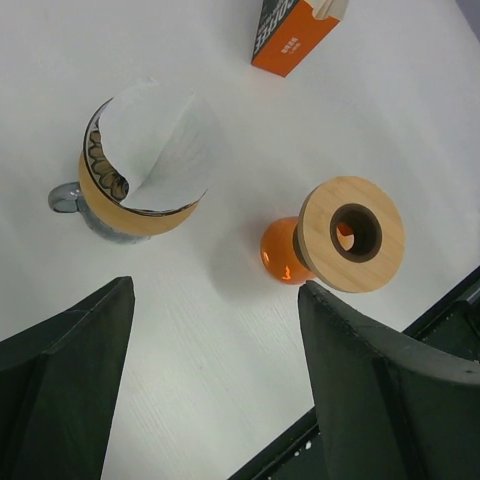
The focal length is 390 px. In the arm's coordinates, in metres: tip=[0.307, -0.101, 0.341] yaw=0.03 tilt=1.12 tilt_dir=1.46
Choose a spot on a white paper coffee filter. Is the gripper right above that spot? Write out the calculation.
White paper coffee filter: pixel (160, 130)
Where the gripper would land: (141, 317)
Offset right in the image ≈ -0.003 m
Offset up in the image ≈ 0.158 m
Image right, in the arm's axes = (cos(yaw), sin(yaw)) = (cos(0.03), sin(0.03)) = (1.000, 0.030)
Image up, in the arm's axes = (-sin(yaw), cos(yaw)) = (-0.030, 1.000)
Move = offset right × image right + offset up × image up = -0.003 × (1.000, 0.030) + 0.158 × (-0.030, 1.000) = (-0.008, 0.158) m
New position = tip + move = (0.307, -0.101) + (-0.008, 0.158) = (0.299, 0.057) m
Distance to move = √((-0.008)² + 0.158²) = 0.158 m
Lined up (within 0.02 m)? 0.158 ≥ 0.02, so no
